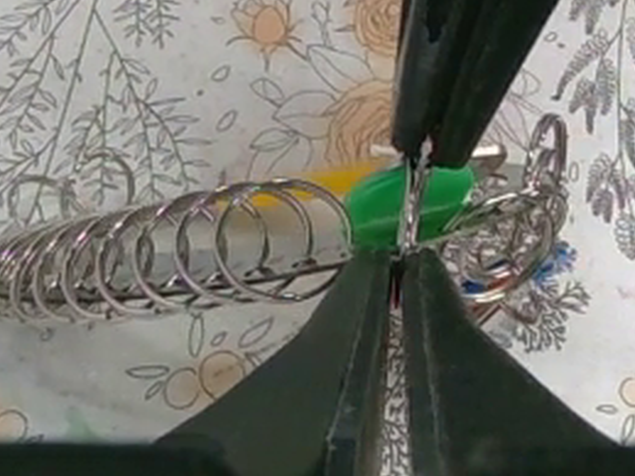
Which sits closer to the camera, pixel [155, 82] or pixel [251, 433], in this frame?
Going with pixel [251, 433].

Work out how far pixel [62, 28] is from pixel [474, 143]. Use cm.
Somewhere around 17.5 cm.

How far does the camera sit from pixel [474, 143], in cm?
Estimated at 13.8 cm.

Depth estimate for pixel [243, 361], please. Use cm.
Somewhere near 24.0 cm.

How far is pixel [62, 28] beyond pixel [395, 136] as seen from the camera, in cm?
13.5 cm behind.

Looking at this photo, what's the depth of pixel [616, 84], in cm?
26.6 cm.

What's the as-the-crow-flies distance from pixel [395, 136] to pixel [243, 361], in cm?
Straight line: 11.1 cm.

